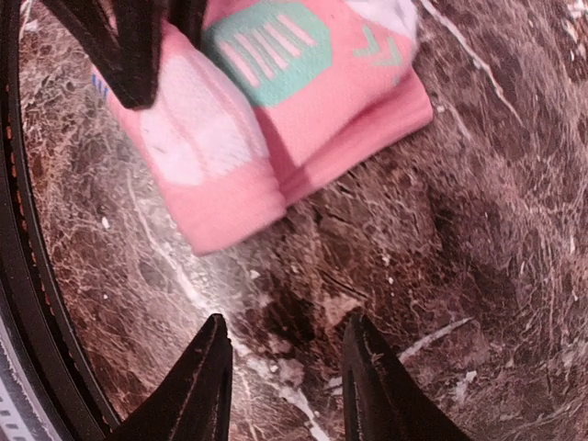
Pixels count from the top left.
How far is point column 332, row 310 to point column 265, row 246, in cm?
approximately 3.7 centimeters

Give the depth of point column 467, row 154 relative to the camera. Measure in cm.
approximately 12.0 centimeters

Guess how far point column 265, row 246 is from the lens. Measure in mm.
approximately 124 millimeters

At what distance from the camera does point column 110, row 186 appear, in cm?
approximately 12.5 centimeters

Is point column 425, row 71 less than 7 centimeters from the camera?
nope

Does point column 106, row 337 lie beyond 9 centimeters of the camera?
yep

